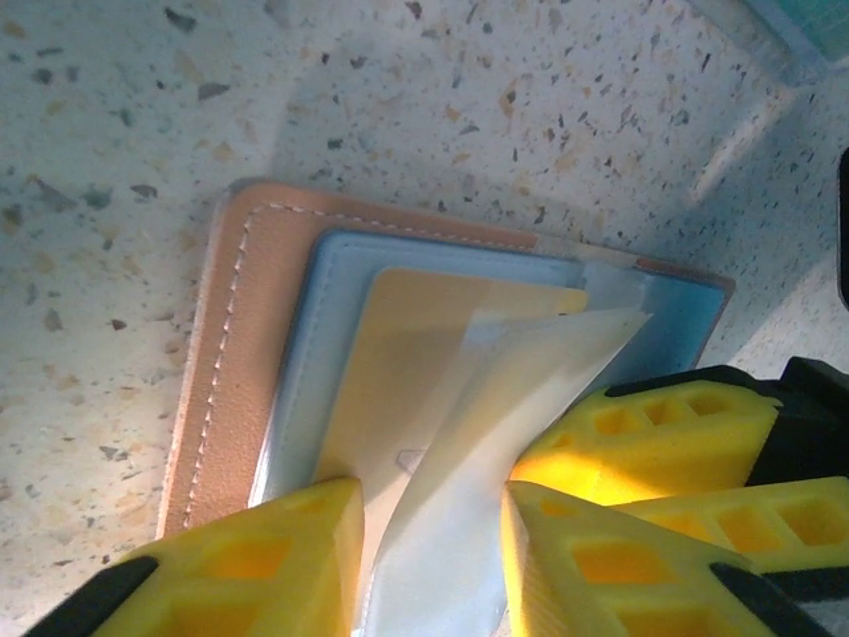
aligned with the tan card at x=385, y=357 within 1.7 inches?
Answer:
Yes
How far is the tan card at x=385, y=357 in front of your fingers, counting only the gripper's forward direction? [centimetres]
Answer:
About 0.7 centimetres along the axis.
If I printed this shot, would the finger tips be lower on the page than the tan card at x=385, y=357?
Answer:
Yes.
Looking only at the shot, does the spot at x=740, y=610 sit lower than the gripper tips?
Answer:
Yes.
